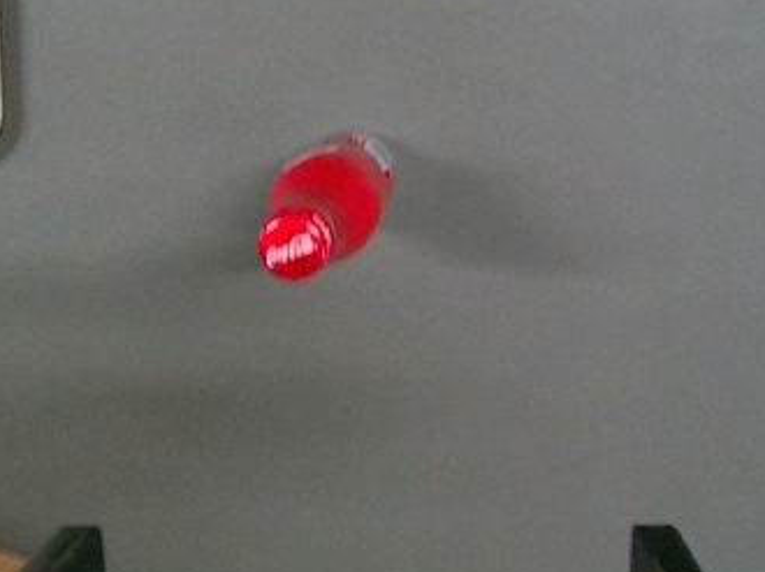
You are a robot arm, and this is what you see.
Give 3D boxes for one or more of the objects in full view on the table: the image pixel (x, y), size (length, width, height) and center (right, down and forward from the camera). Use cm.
red bottle: [323, 207], [4.3, 4.0, 18.3], [-2.0, -4.7, 42.3] cm

